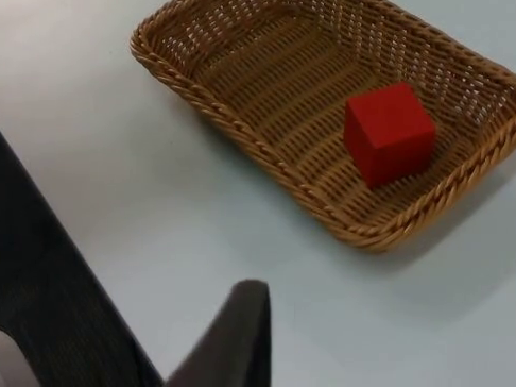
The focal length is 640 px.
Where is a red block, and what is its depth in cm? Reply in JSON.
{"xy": [390, 131], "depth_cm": 44.8}
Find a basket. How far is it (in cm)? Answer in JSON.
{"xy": [267, 47], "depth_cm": 58.4}
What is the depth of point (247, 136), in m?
0.454
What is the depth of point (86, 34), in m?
0.620
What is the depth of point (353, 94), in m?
0.541
